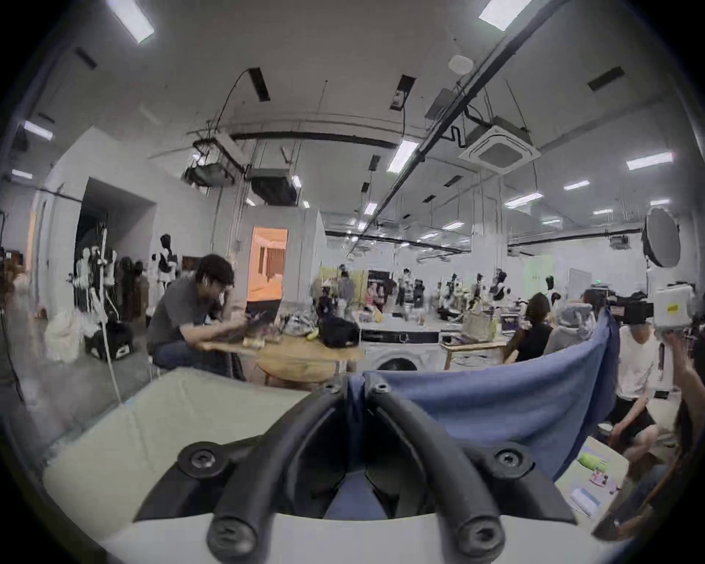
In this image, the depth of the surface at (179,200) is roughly 3.629 metres.
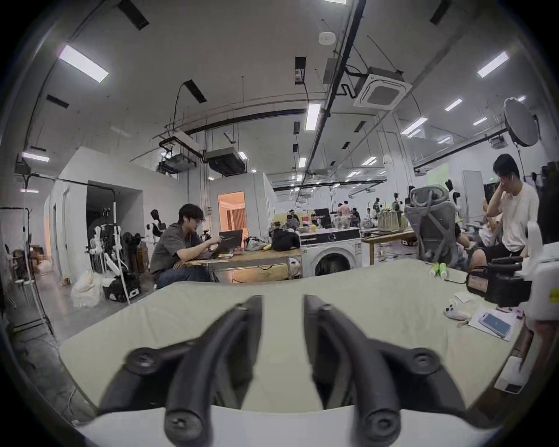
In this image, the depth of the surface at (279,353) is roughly 0.417 metres.
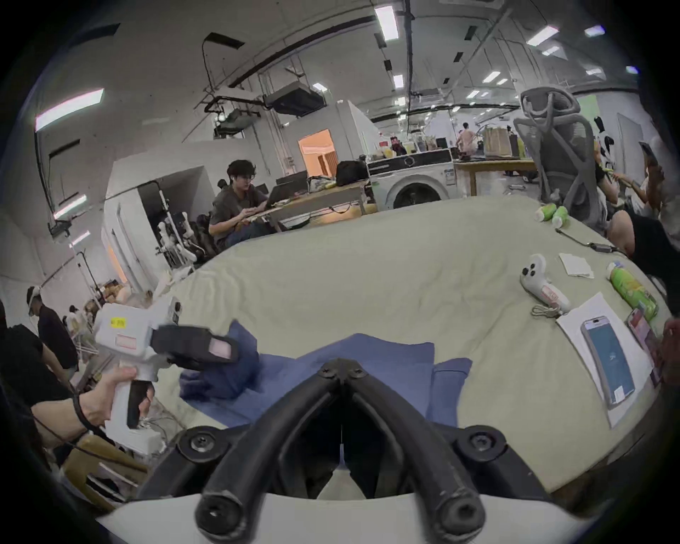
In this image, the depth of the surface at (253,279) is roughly 0.671 metres.
